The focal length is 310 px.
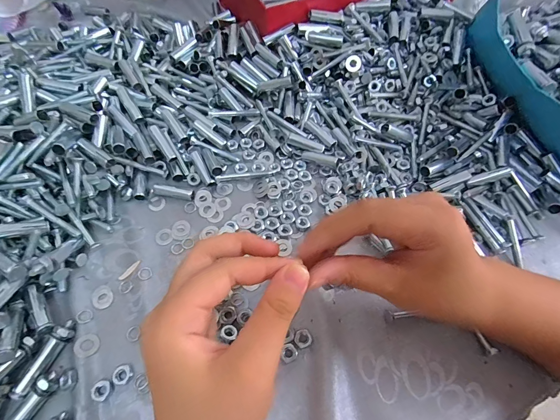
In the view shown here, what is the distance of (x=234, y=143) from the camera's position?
0.333m

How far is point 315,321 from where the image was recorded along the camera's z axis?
0.819 ft

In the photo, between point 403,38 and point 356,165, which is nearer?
point 356,165

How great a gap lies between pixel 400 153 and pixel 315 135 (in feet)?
0.302

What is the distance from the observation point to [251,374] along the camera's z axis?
0.132m

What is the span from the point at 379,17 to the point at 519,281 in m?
0.318

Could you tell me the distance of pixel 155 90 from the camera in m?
0.341

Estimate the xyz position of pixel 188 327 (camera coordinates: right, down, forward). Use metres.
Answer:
(-0.043, 0.055, 0.144)

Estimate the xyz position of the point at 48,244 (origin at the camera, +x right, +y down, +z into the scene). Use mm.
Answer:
(-199, 29, 263)

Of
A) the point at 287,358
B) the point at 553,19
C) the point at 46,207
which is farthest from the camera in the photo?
the point at 553,19

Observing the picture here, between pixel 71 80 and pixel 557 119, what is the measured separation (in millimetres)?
480

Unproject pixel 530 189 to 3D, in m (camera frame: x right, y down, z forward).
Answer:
(0.251, -0.021, 0.306)

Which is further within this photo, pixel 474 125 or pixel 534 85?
pixel 474 125

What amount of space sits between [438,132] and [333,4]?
0.191 meters

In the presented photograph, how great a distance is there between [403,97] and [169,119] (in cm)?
25.8

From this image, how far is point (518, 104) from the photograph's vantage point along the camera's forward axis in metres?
0.318

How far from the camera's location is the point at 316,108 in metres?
0.352

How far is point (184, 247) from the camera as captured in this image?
27.9cm

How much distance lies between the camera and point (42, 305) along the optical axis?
24.4 cm

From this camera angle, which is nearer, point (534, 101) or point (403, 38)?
point (534, 101)

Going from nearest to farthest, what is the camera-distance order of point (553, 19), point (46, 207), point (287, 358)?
point (287, 358)
point (46, 207)
point (553, 19)

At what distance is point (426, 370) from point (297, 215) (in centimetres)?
16.3

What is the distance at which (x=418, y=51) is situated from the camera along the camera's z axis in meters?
0.362
